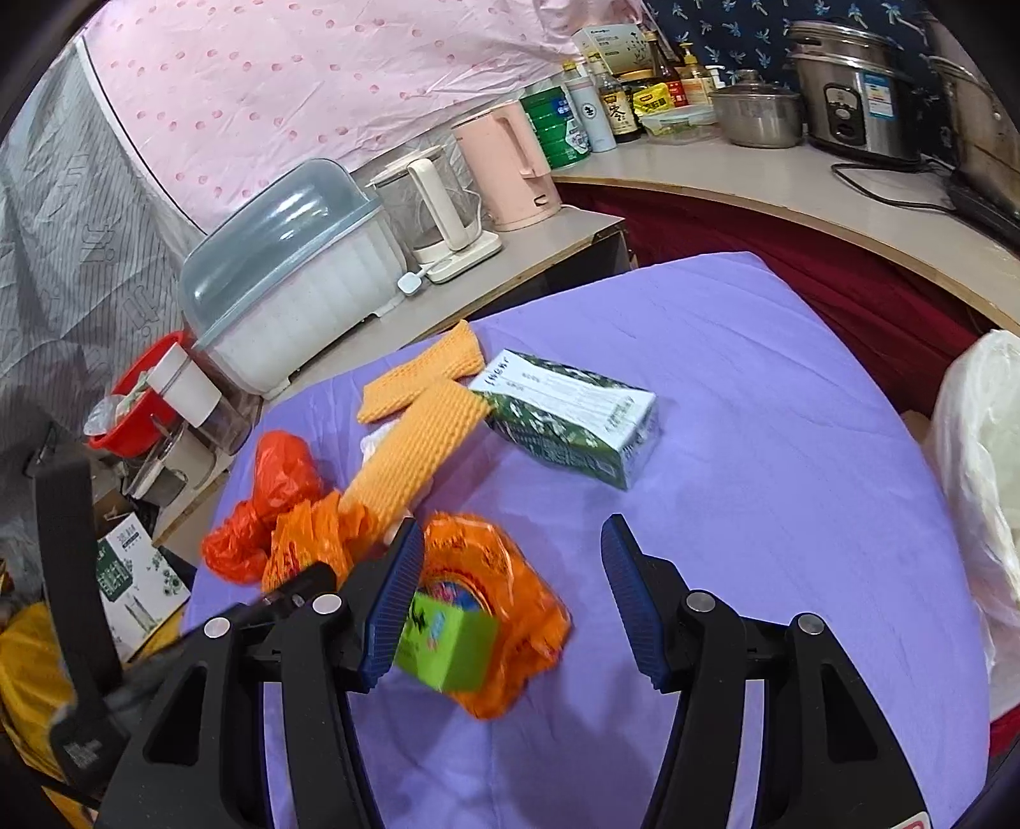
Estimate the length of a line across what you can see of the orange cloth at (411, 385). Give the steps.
Real size ≈ 13.3 cm
Endpoints: (358, 421), (477, 341)
Apparent size = √((477 - 358)² + (421 - 341)²) = 143 px
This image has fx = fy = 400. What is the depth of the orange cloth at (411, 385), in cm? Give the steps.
Distance from the camera = focal length × real size / apparent size = 400 × 13.3 / 143 = 37.2 cm
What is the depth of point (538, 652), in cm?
17.1
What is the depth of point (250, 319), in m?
0.502
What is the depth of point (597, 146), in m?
0.704
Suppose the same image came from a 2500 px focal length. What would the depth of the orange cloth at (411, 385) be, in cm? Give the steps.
Distance from the camera = focal length × real size / apparent size = 2500 × 13.3 / 143 = 232.5 cm
